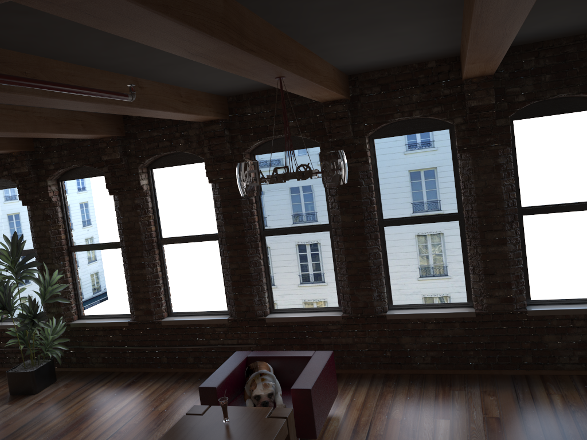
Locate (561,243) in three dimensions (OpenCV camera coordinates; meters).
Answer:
(2.79, 0.49, 5.29)

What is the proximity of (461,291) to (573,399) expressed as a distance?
144 centimetres

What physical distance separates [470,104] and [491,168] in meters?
0.72

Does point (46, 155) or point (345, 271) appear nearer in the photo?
point (345, 271)

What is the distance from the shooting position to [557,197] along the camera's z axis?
5286mm

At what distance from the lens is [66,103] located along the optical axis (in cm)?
362

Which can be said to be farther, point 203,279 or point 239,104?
point 203,279

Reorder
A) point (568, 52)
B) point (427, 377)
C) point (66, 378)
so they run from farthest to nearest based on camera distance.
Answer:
point (66, 378) → point (427, 377) → point (568, 52)

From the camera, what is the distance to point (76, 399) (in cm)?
616

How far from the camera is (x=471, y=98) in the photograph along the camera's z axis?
5055mm

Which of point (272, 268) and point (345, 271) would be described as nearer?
point (345, 271)

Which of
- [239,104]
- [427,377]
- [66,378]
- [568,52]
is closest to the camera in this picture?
[568,52]

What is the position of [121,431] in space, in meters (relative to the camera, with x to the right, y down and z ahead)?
(-1.76, 2.41, 5.20)

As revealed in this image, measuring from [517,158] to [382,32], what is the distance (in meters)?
2.44

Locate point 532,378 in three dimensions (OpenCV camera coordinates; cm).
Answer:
(246, 188, 523)

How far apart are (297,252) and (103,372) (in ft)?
10.7

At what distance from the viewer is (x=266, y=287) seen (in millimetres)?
6289

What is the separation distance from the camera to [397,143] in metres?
5.72

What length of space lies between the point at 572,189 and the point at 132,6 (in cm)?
489

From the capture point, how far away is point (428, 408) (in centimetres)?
490

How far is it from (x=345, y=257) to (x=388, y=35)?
273cm

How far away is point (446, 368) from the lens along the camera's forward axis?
560 centimetres

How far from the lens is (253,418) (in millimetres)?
3994
